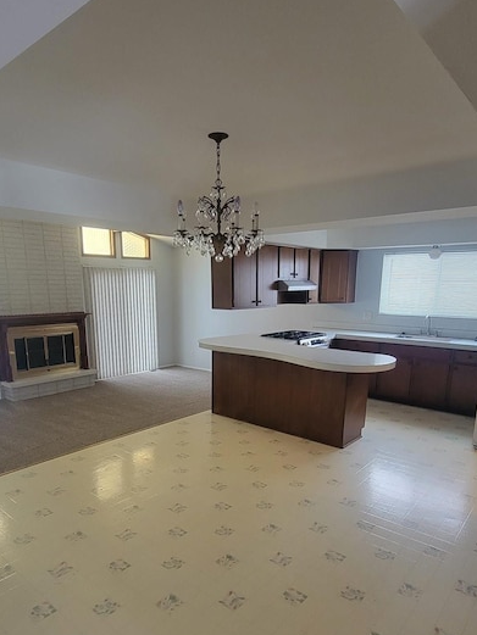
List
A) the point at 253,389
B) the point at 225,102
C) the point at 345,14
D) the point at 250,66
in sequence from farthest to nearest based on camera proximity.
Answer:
the point at 253,389
the point at 225,102
the point at 250,66
the point at 345,14

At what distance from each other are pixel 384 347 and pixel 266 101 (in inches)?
157

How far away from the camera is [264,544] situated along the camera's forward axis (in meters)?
2.42

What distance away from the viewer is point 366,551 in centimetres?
237

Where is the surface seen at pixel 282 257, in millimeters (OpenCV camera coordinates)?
(572, -722, 5834)

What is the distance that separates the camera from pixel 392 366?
393cm

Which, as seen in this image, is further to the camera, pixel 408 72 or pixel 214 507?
pixel 214 507

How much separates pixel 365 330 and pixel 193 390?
2769mm

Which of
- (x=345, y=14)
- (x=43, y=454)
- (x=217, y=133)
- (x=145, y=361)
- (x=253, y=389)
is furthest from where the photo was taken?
(x=145, y=361)

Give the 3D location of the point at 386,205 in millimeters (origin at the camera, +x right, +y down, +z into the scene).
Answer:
(1306, -942, 4015)

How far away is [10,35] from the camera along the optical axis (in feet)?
4.57

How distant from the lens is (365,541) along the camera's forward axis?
2.47m

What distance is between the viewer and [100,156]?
12.3 ft

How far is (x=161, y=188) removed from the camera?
492 centimetres

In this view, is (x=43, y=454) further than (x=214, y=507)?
Yes

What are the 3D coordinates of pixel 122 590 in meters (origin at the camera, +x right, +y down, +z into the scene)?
(-0.61, 1.44, 1.99)

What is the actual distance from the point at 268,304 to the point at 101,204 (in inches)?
91.6

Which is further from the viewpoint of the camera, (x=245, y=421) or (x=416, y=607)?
(x=245, y=421)

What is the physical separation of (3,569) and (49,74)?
2657 mm

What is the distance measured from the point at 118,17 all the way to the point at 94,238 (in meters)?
5.60

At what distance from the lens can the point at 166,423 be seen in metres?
4.81

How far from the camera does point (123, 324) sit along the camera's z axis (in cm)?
743

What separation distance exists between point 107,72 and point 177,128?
837 mm
